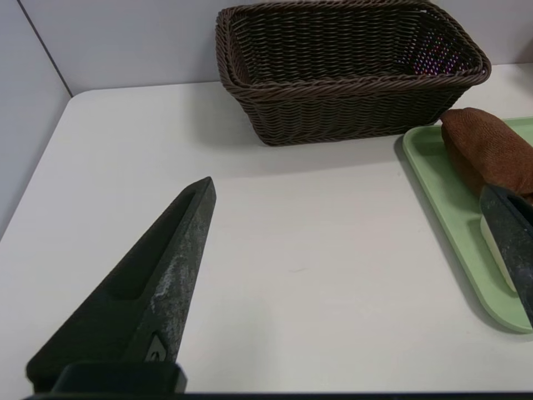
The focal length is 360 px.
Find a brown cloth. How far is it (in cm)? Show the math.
Pixel: (493, 157)
Edge pixels: (468, 187), (515, 132)
Apparent span = sqrt((515 - 468)^2 + (187 - 132)^2) = 72 px
True span ≈ 7.1 cm
Depth = focal length * true span / apparent span = 360 * 7.1 / 72 = 35.5 cm
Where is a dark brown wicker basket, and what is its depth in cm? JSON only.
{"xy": [343, 70], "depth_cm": 53.5}
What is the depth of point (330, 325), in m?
0.296
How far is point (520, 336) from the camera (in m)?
0.293
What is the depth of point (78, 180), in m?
0.396
